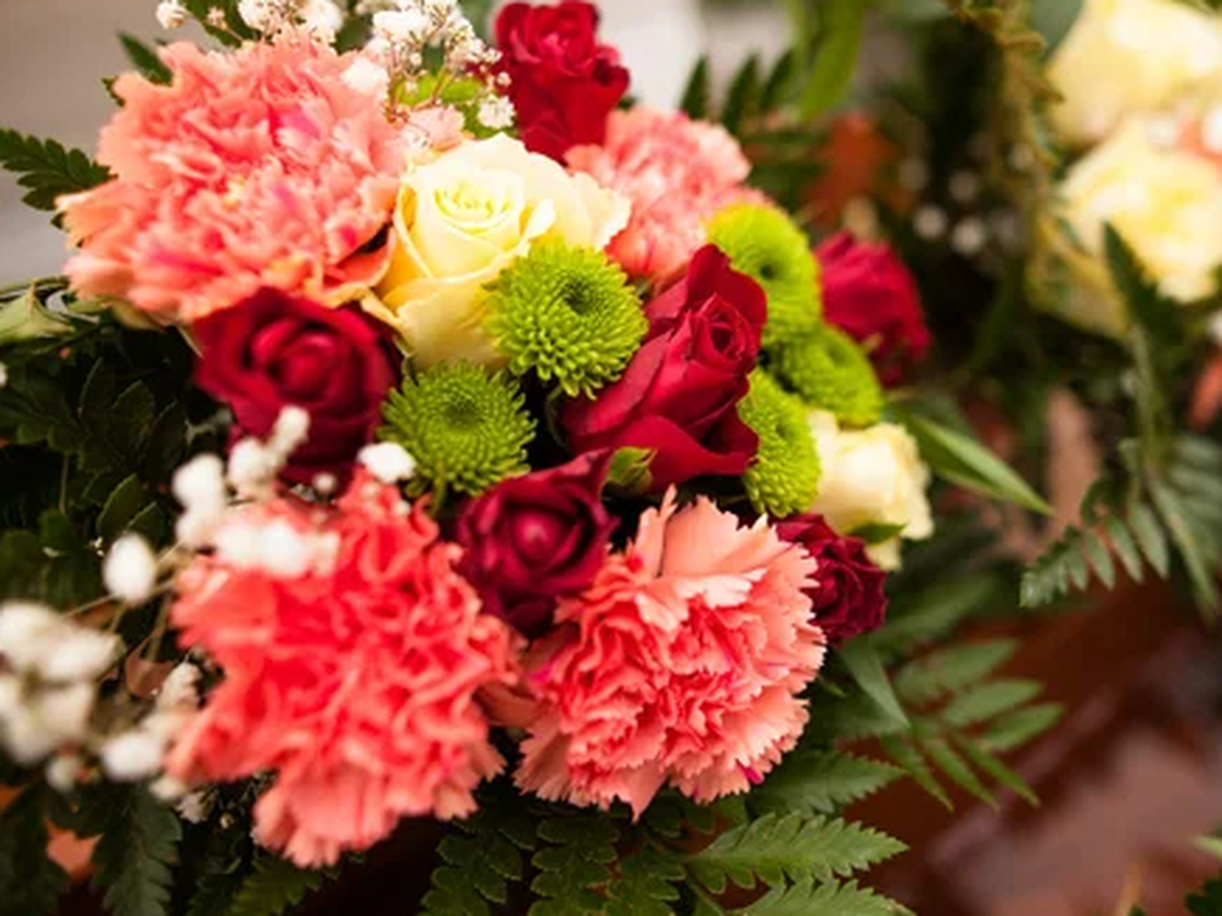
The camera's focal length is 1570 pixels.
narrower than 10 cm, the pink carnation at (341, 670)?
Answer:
yes
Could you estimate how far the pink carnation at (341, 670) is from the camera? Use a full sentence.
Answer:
In camera coordinates, the pink carnation at (341, 670) has a depth of 29.9 cm.
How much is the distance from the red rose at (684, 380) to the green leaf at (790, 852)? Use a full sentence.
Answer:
The 3D distance between the red rose at (684, 380) and the green leaf at (790, 852) comes to 10.9 cm.
